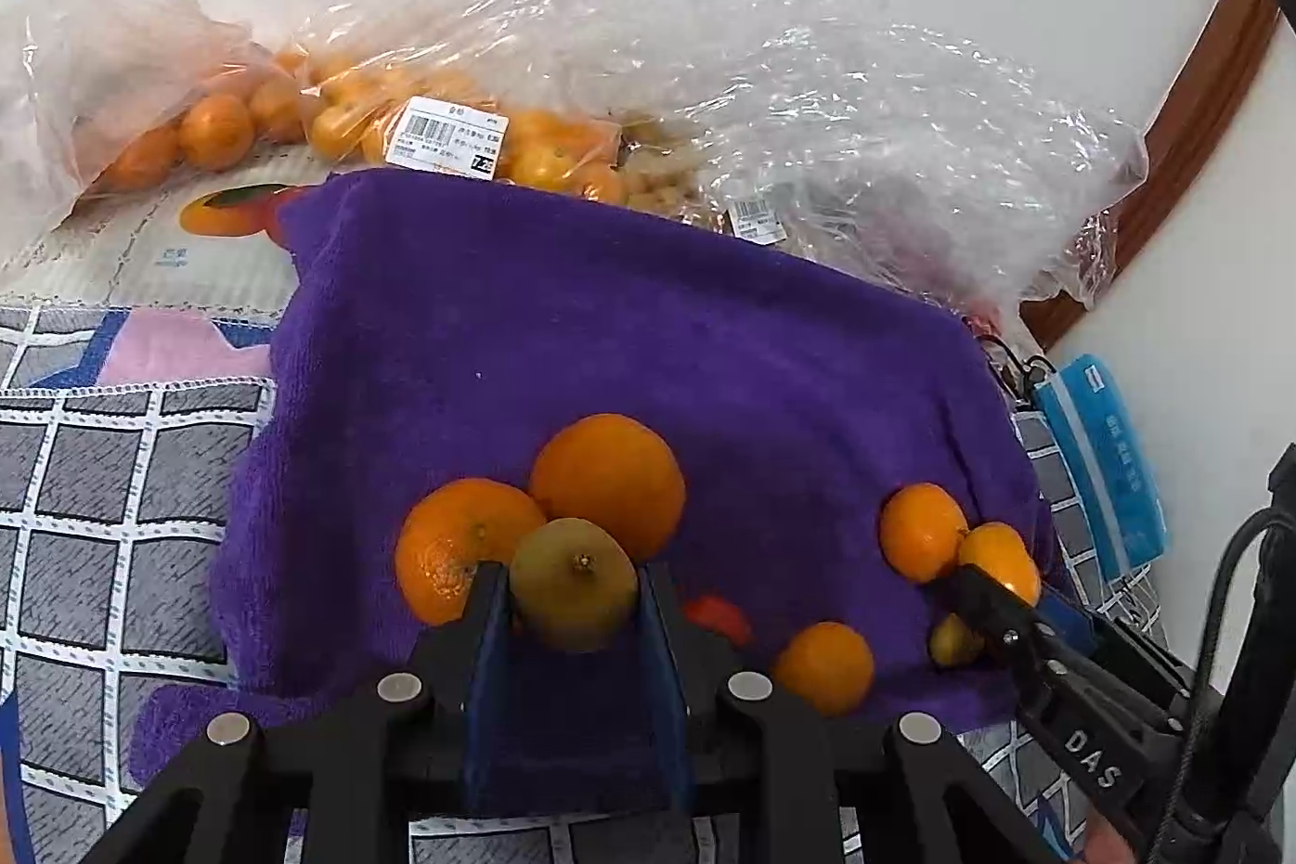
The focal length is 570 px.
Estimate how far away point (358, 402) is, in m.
0.159
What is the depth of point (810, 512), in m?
0.207
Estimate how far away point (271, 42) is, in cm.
23.6
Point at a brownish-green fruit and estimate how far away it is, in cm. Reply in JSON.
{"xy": [573, 583], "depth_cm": 10.9}
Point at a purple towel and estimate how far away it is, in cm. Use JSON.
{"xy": [460, 319], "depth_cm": 20.0}
